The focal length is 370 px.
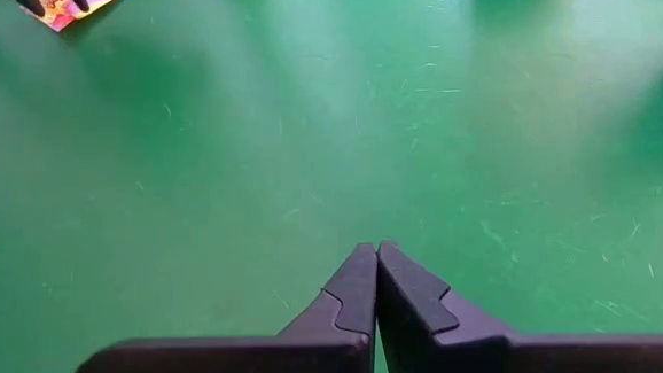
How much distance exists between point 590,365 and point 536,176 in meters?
0.267

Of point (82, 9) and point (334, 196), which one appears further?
point (82, 9)

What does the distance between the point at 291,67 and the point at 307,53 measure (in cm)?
2.1

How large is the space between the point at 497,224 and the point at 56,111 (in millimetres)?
383

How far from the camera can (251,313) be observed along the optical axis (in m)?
0.243

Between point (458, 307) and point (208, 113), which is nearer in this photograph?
point (458, 307)

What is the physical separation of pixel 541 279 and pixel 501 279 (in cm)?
2.5

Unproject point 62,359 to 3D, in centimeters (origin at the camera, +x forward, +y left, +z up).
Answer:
(24.2, 17.4, -11.2)

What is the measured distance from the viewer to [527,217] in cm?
25.4

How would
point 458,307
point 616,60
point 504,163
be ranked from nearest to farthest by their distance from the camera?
point 458,307 < point 504,163 < point 616,60

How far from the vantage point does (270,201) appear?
10.99 inches

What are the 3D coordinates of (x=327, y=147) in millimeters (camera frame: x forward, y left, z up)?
(295, 3, 31)

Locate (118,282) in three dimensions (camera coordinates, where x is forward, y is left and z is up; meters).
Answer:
(0.262, 0.149, -0.067)

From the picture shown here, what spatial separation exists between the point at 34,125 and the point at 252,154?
20.5 centimetres

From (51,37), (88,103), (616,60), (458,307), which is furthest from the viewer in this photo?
(51,37)

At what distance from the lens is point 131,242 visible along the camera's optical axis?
0.901 ft

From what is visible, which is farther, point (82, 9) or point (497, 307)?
point (82, 9)

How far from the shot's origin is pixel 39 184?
1.005 feet

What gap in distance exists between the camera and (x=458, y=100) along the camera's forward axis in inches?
11.98

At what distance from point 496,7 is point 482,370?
0.386m

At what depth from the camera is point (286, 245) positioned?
0.861 ft

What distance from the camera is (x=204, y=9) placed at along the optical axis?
15.11 inches

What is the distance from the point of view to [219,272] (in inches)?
10.15
